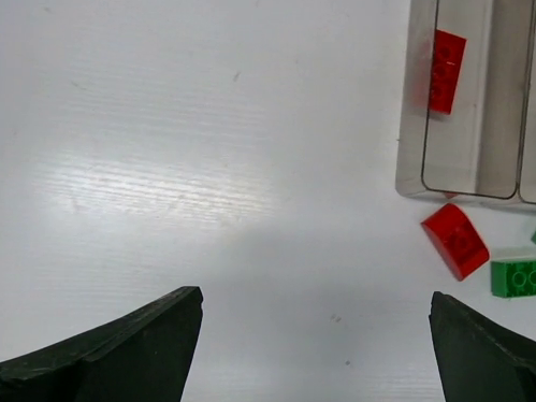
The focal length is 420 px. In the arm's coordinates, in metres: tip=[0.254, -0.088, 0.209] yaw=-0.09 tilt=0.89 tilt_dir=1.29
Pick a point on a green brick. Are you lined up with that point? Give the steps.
Green brick: at (527, 277)
Where the gripper would land if lowered vertically: (268, 267)
Gap right in the image ~ 0.223 m
Gap up in the image ~ -0.008 m
Image right, in the arm's axes = (cos(yaw), sin(yaw)) = (cos(-0.09), sin(-0.09)) = (0.996, -0.090)
Image up, in the arm's axes = (-sin(yaw), cos(yaw)) = (0.090, 0.996)
Move = gap right * image right + gap up * image up = 0.223 * (0.996, -0.090) + (-0.008) * (0.090, 0.996) = (0.221, -0.028) m
Goal = tip + move = (0.254, -0.088) + (0.221, -0.028) = (0.475, -0.116) m
Length of the move = sqrt(0.221**2 + (-0.028)**2) = 0.223 m
Lined up (within 0.02 m)? 0.223 >= 0.02, so no
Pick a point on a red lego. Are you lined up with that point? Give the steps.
Red lego: at (449, 227)
Where the gripper would land if lowered vertically: (268, 267)
Gap right in the image ~ 0.147 m
Gap up in the image ~ 0.034 m
Image right, in the arm's axes = (cos(yaw), sin(yaw)) = (cos(-0.09), sin(-0.09)) = (0.996, -0.090)
Image up, in the arm's axes = (-sin(yaw), cos(yaw)) = (0.090, 0.996)
Move = gap right * image right + gap up * image up = 0.147 * (0.996, -0.090) + 0.034 * (0.090, 0.996) = (0.149, 0.021) m
Goal = tip + move = (0.254, -0.088) + (0.149, 0.021) = (0.403, -0.067) m
Length of the move = sqrt(0.149**2 + 0.021**2) = 0.150 m
Lined up (within 0.02 m)? 0.150 >= 0.02, so no
